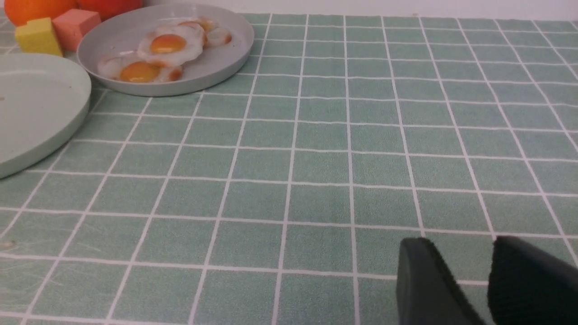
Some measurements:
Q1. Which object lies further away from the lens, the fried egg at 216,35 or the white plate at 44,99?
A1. fried egg

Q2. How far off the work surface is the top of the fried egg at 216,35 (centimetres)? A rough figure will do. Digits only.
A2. 2

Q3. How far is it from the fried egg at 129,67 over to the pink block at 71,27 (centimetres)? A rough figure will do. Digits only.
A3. 9

